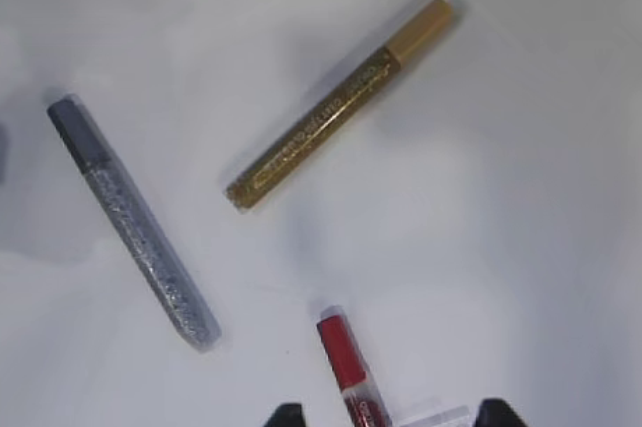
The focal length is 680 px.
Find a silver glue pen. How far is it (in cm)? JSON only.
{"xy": [133, 221], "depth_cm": 31.6}
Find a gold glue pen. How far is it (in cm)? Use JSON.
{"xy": [422, 31], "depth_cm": 30.3}
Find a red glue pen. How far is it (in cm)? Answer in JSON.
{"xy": [353, 380], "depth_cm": 31.8}
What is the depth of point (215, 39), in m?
0.32
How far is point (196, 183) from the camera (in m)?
0.32
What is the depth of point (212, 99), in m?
0.32
